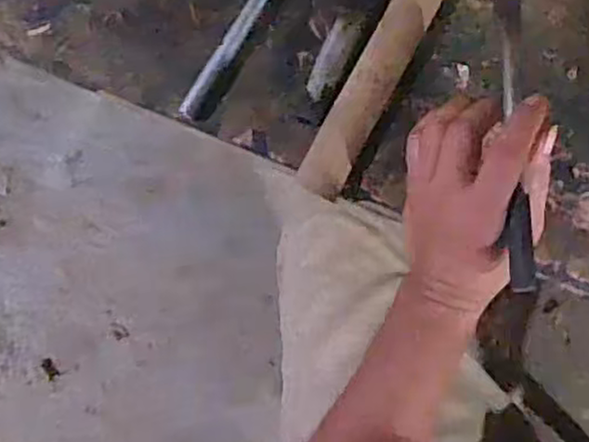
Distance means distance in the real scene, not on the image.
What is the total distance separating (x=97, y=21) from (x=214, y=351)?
60.2cm

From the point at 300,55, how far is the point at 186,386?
646 millimetres

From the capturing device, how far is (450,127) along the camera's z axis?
1.373 ft

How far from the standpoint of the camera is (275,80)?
49.2 centimetres

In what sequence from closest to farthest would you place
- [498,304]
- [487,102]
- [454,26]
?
[487,102]
[454,26]
[498,304]

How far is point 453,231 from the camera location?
0.421m

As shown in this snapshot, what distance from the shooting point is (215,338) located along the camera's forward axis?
3.361 feet

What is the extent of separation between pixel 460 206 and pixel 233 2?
0.720 ft

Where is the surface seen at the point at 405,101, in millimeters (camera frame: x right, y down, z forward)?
(78, -84, 489)

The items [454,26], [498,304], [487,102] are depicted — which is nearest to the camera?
[487,102]

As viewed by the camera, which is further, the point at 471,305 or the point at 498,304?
the point at 498,304

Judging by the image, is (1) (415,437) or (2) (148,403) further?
(2) (148,403)

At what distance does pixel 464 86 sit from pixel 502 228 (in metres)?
0.127

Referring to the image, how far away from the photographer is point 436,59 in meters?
0.490

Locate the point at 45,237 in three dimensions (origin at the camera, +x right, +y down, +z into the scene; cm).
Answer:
(-34.5, 1.9, 106.0)

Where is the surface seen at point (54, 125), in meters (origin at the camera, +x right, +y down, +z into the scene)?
(-0.337, -0.138, 1.054)

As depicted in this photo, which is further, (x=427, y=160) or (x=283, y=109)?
(x=283, y=109)

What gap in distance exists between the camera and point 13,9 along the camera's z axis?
20.09 inches

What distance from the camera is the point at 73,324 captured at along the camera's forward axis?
104.5cm

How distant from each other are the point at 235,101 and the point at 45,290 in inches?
25.91

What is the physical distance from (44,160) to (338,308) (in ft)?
2.043

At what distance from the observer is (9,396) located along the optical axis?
3.382ft

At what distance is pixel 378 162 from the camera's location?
1.605 ft
